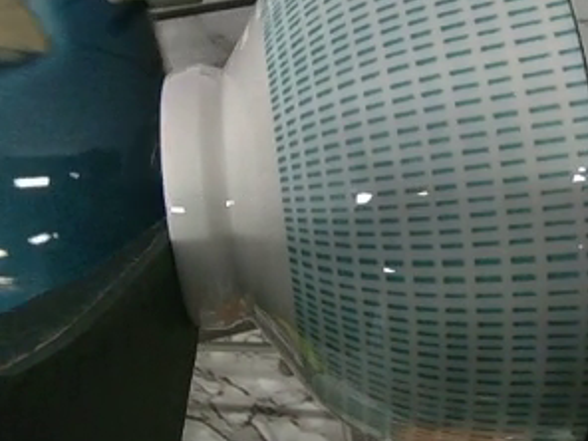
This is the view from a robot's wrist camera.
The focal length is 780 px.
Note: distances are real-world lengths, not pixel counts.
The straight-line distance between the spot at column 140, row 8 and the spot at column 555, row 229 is 4.3 in.
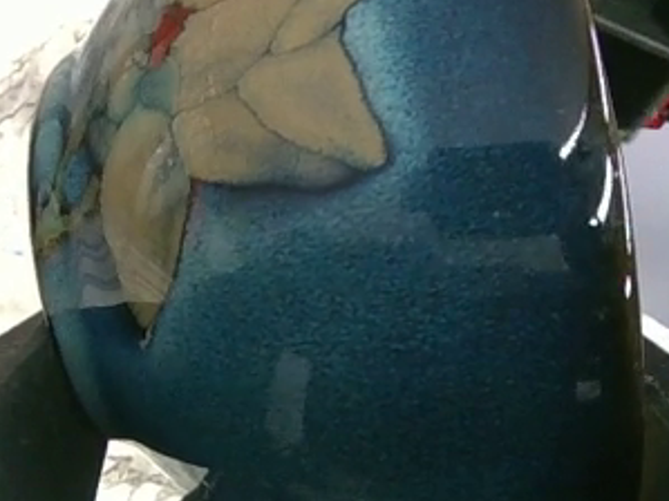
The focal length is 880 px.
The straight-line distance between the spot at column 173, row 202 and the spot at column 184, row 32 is 0.8 in.
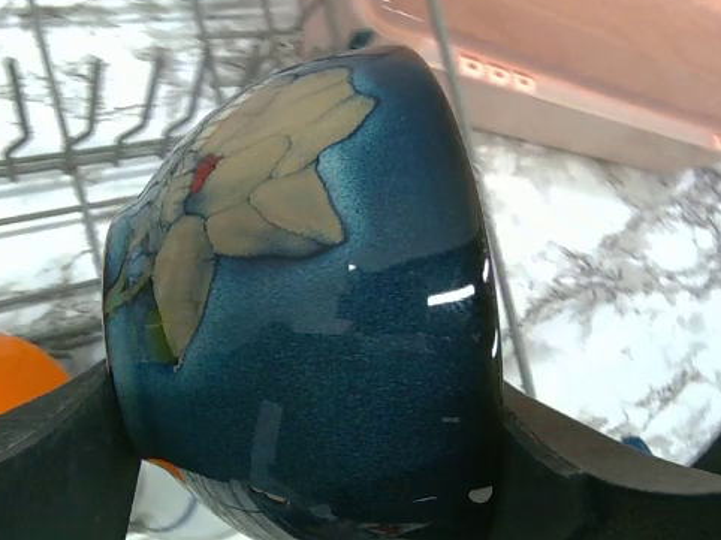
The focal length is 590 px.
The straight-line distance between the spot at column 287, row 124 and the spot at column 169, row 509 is 6.8 in.
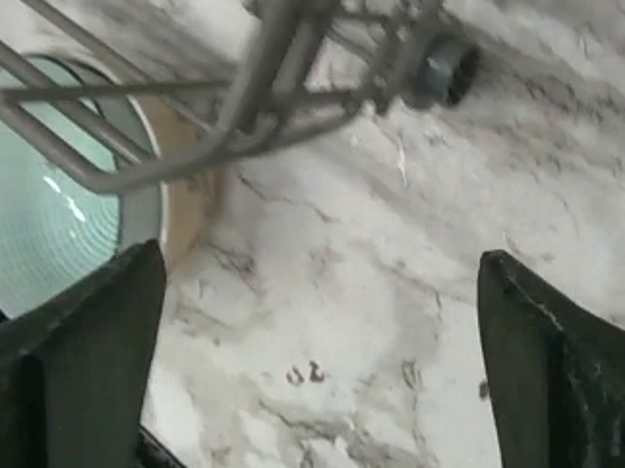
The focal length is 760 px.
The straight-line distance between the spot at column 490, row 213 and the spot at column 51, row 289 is 7.5 in.
